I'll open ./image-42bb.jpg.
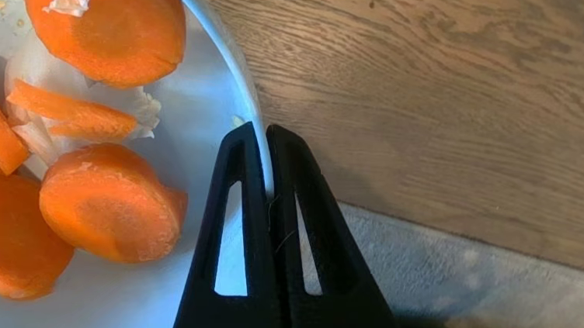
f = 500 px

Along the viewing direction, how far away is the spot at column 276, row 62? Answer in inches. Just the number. 19.9
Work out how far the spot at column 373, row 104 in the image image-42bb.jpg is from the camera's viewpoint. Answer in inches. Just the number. 21.4
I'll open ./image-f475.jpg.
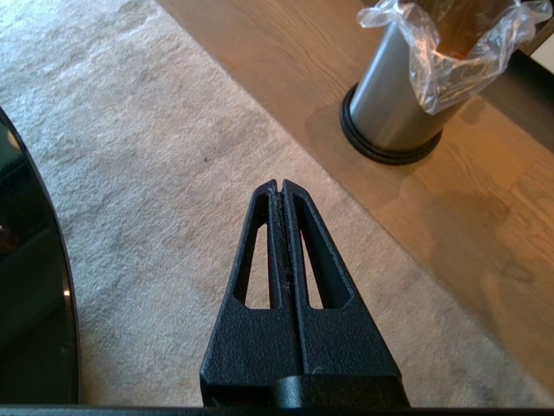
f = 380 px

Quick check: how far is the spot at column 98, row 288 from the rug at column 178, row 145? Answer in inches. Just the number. 13.5
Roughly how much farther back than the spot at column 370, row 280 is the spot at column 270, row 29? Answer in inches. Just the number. 8.7
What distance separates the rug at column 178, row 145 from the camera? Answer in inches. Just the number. 32.5
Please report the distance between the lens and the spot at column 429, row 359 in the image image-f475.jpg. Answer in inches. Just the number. 28.2
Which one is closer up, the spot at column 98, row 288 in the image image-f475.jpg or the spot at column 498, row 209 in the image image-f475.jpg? spot at column 98, row 288 in the image image-f475.jpg
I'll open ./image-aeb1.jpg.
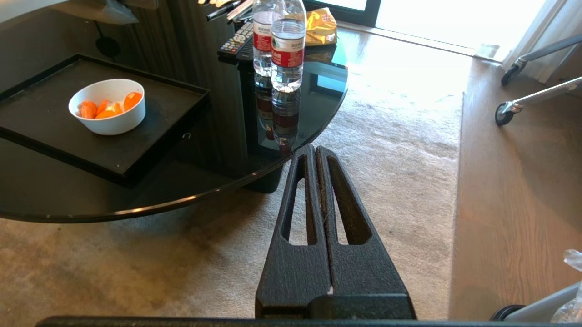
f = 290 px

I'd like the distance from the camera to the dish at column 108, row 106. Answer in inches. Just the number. 21.0
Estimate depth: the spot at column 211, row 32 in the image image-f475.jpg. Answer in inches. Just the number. 37.7
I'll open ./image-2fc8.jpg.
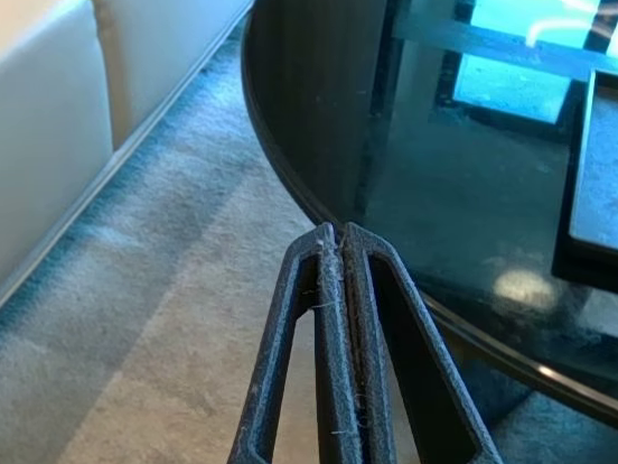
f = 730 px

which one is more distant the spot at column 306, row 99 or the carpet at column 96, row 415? carpet at column 96, row 415
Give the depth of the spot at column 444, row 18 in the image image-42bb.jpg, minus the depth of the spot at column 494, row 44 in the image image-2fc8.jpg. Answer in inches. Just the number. -10.7
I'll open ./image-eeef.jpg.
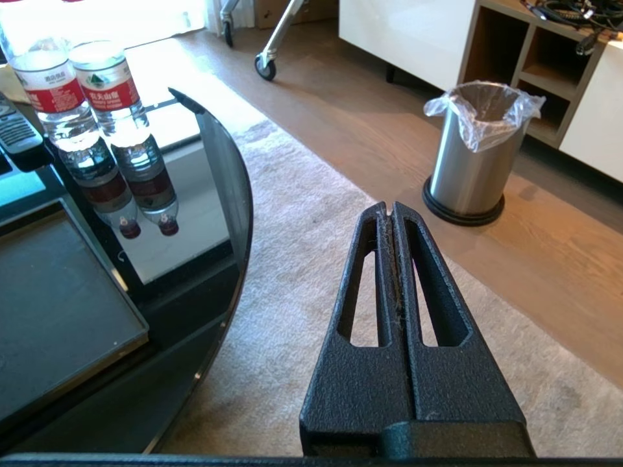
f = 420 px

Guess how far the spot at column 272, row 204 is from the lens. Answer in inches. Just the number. 46.9
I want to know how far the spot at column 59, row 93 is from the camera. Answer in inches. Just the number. 21.3
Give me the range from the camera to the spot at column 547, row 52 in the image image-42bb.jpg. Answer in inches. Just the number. 20.5
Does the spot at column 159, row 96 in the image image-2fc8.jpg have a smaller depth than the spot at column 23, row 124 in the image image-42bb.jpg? No
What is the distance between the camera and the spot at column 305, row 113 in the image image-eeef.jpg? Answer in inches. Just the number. 60.7
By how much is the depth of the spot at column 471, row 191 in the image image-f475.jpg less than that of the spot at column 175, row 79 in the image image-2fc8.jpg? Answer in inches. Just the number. 13.7
